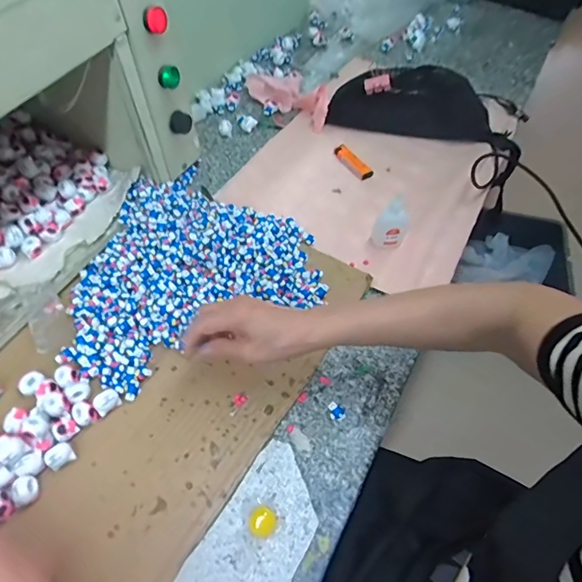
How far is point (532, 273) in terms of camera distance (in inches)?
54.84

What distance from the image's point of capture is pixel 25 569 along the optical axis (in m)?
0.326

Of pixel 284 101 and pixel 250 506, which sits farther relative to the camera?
pixel 284 101

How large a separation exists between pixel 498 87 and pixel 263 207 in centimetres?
63.4

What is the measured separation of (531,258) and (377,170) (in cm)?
86.1

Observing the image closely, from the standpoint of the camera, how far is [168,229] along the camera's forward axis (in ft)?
1.933

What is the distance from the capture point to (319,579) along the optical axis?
0.403 meters

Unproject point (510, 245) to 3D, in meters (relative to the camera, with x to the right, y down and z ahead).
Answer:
(0.721, -0.148, 1.440)

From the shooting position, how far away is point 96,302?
54.5 centimetres

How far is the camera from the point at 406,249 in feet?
2.037

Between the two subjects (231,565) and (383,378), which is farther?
(383,378)

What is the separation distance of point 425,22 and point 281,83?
47.4cm

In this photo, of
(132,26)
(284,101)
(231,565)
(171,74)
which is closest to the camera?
(231,565)

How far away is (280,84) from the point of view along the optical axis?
0.853 m

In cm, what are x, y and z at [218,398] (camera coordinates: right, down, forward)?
(-8.1, 12.0, 48.8)

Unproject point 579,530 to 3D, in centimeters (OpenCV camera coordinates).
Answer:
(15.9, 13.2, 24.2)

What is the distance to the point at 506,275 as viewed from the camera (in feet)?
4.571

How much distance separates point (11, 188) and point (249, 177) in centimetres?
34.5

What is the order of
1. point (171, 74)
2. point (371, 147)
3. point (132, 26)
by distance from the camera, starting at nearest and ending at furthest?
1. point (132, 26)
2. point (171, 74)
3. point (371, 147)

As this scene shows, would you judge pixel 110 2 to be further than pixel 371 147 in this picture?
No

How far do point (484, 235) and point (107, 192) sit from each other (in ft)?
3.951

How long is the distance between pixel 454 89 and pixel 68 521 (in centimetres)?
83.2

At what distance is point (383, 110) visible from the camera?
2.617 ft
